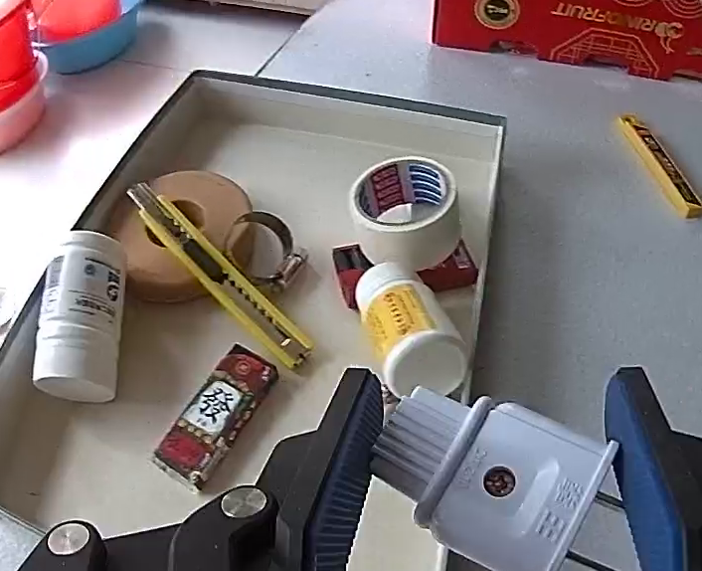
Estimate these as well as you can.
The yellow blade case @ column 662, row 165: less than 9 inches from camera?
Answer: No.
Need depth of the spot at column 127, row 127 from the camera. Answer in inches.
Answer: 50.2 inches.
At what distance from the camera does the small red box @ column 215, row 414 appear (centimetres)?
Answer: 25.3 centimetres.
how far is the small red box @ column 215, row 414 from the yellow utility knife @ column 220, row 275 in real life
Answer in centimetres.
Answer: 6.7 centimetres.
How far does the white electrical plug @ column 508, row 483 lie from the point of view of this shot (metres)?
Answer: 0.103 metres.
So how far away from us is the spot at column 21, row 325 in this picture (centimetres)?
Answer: 26.0 centimetres.
